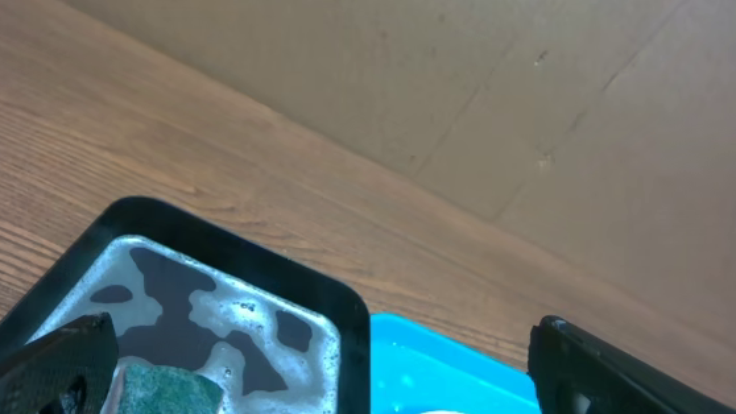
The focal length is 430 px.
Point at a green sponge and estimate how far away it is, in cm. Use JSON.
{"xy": [165, 390], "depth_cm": 20.2}
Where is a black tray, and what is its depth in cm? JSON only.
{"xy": [231, 255], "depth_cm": 30.1}
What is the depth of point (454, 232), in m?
0.571
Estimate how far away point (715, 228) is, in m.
0.639
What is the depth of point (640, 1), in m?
0.517
